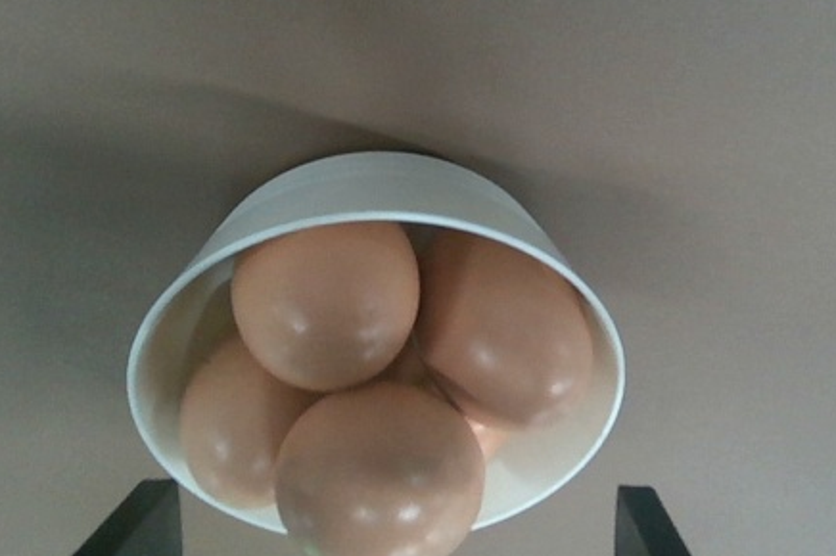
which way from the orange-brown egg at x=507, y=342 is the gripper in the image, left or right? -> Left
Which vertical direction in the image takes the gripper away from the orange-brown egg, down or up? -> Down
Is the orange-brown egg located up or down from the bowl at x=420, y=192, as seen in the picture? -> Down
